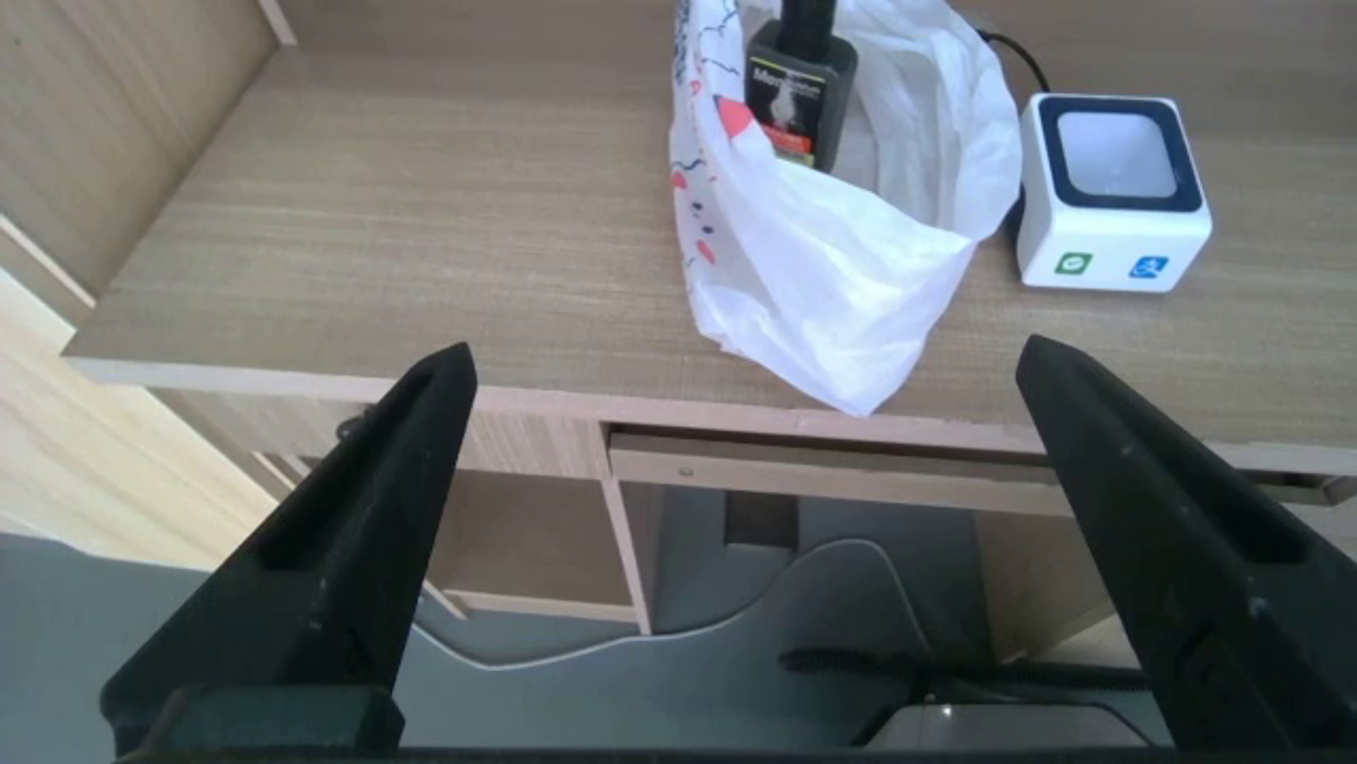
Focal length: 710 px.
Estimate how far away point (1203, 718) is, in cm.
8.1
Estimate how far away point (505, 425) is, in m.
0.44
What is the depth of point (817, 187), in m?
0.29
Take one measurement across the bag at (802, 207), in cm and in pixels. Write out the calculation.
Real size ≈ 18.0 cm
Edges: (675, 207), (1008, 207)
Apparent size = 1008 - 675 = 333 px
